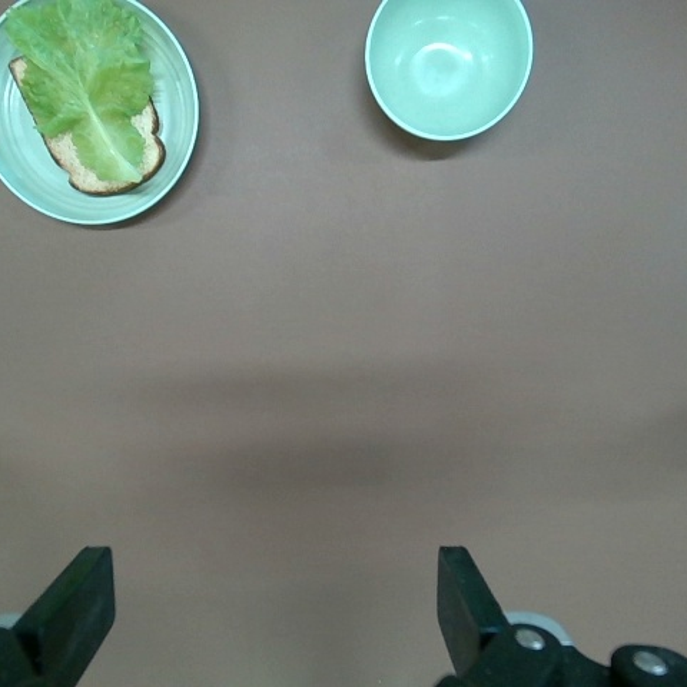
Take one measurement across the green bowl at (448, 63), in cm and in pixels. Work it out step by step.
Real span ≈ 13.3 cm
Opposite edges: (367, 70), (530, 70)
Span in the image = 530 - 367 = 163 px
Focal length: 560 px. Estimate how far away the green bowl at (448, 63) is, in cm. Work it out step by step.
Distance = focal length × real span / span in the image = 560 × 13.3 / 163 = 45.7 cm
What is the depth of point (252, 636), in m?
0.60
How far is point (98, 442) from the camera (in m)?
0.56
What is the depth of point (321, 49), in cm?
49.7
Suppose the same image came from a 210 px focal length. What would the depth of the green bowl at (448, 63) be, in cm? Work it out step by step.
Distance = focal length × real span / span in the image = 210 × 13.3 / 163 = 17.1 cm
